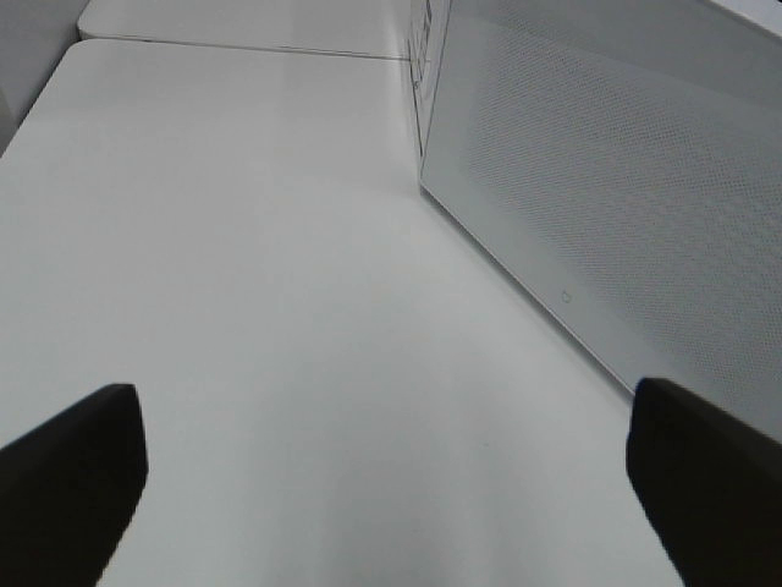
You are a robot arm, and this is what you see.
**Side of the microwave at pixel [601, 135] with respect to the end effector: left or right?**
right

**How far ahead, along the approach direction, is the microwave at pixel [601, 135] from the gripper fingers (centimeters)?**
26

